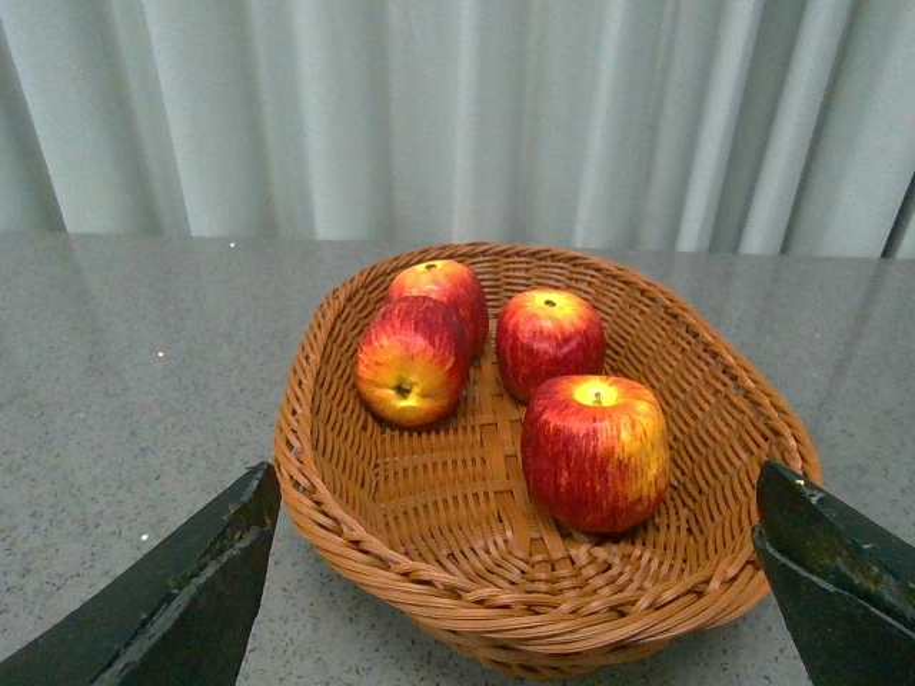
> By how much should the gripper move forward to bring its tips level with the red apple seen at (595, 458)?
10.6 cm.
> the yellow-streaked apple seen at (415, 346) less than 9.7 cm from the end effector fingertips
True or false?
False.
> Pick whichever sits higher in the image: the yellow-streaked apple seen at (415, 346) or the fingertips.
The yellow-streaked apple seen at (415, 346).
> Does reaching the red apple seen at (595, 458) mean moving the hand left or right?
Right.
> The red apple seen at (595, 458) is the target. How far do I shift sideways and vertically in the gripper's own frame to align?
4.9 cm right, 8.8 cm down.
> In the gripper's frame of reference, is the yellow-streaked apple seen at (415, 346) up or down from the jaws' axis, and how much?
8.2 cm down.
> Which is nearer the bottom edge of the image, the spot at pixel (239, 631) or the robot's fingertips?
The spot at pixel (239, 631).
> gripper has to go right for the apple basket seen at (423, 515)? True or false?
False.
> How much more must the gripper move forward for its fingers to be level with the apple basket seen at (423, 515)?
12.4 cm.
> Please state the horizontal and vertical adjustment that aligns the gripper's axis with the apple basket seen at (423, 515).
2.5 cm left, 14.0 cm down.
